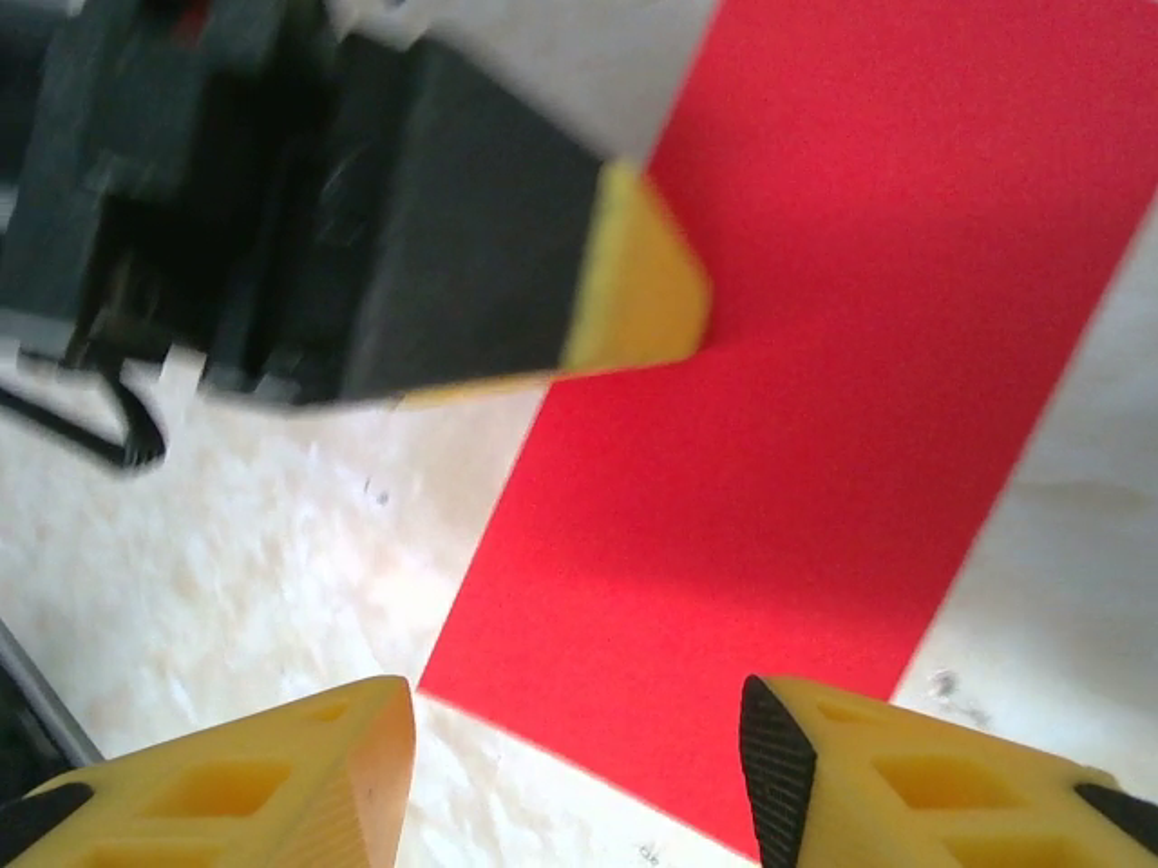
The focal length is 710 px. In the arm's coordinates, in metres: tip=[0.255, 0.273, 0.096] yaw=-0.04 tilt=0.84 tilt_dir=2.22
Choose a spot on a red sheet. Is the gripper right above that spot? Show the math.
Red sheet: pixel (911, 181)
Spot straight below the gripper: (798, 645)
Gap right in the image ≈ 0.033 m
Gap up in the image ≈ 0.104 m
Image right, in the arm's axes = (cos(yaw), sin(yaw)) = (cos(-0.04), sin(-0.04)) = (0.999, -0.040)
Image up, in the arm's axes = (-sin(yaw), cos(yaw)) = (0.040, 0.999)
Move = gap right · image right + gap up · image up = 0.033 · (0.999, -0.040) + 0.104 · (0.040, 0.999) = (0.037, 0.103) m
New position = tip + move = (0.255, 0.273) + (0.037, 0.103) = (0.292, 0.376) m
Length of the move = √(0.037² + 0.103²) = 0.109 m
Lined up (within 0.02 m)? 0.109 ≥ 0.02, so no
